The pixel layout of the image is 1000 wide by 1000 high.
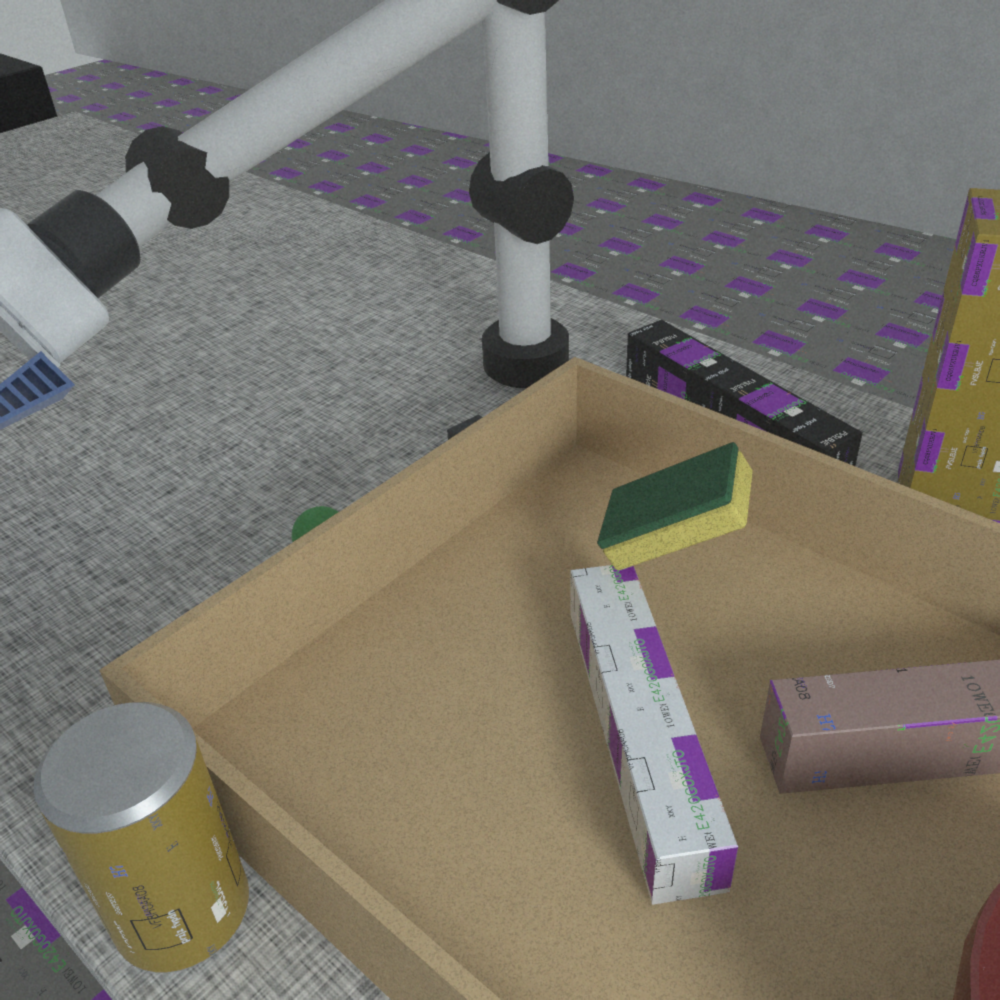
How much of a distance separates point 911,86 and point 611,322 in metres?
2.130

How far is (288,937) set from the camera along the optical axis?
482 mm

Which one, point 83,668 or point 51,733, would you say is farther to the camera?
point 83,668

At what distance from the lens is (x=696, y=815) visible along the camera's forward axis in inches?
18.71

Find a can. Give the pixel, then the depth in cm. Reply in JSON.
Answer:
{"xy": [145, 834], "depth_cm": 40.6}

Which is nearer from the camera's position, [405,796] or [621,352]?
[405,796]

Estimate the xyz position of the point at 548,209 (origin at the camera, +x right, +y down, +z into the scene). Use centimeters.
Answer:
(3.7, -22.3, 77.0)

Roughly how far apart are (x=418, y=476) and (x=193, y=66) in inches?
166.85

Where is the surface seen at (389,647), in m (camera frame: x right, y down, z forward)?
(-0.069, 0.092, 0.624)

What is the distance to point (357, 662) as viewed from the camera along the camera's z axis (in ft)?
2.019

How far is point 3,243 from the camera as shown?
65.0 cm

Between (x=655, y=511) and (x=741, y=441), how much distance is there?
117 millimetres

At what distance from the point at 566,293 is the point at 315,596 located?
0.492 meters

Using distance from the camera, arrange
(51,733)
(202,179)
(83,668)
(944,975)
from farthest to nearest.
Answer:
(202,179)
(83,668)
(51,733)
(944,975)

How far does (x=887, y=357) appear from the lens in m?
2.279

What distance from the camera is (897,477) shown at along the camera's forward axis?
2.427ft

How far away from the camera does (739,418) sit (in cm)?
76.2

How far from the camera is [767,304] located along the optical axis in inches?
98.41
